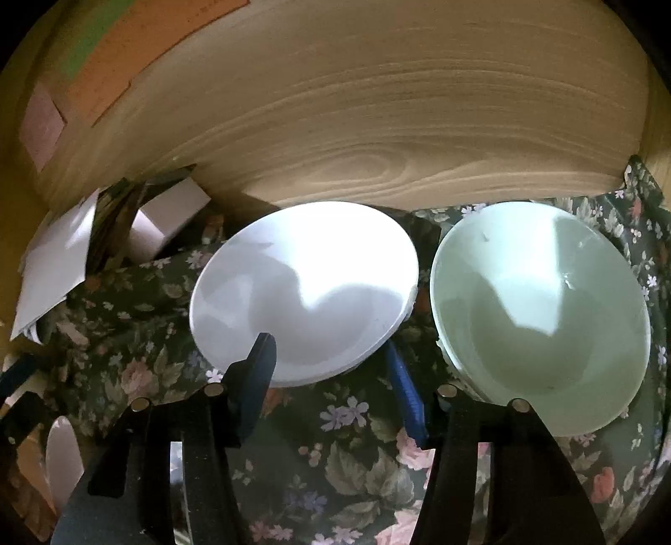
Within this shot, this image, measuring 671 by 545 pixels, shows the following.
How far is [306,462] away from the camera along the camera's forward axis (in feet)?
0.408

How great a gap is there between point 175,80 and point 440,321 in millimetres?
233

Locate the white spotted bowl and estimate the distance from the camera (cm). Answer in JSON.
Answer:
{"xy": [305, 289], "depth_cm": 19.9}

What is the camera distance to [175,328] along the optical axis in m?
0.217

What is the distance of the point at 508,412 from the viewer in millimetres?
60

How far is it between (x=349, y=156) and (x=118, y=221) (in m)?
0.200

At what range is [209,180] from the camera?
208 mm

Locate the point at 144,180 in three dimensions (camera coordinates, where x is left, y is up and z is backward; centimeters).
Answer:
(19.2, 10.2, -20.6)

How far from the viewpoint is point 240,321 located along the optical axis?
0.579ft

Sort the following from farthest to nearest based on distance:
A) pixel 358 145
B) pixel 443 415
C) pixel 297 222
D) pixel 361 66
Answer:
pixel 297 222
pixel 358 145
pixel 361 66
pixel 443 415

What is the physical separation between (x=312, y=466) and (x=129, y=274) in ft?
0.634

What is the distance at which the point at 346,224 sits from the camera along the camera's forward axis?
0.187m

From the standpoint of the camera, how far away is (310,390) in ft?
0.497

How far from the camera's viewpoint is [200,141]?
0.173m

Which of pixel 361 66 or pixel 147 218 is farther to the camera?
pixel 147 218

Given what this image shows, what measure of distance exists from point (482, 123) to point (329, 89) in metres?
0.108

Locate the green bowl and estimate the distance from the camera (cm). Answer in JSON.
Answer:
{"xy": [541, 305], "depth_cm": 13.2}

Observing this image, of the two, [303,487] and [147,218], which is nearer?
[303,487]

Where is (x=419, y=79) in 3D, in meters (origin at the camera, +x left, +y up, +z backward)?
(-0.057, 0.125, -0.120)
